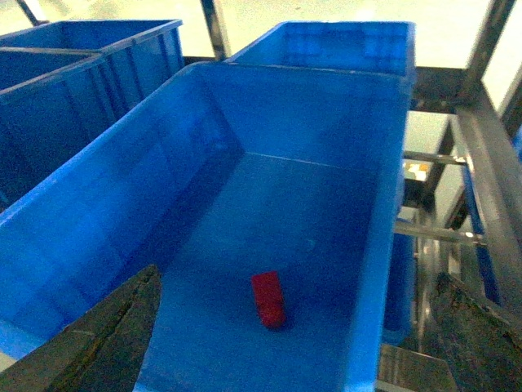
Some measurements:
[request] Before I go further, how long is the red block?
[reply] Approximately 6.2 cm.
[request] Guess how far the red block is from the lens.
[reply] Approximately 35.7 cm.
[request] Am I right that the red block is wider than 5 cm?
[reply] No.
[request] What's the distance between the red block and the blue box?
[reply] Approximately 22.1 cm.
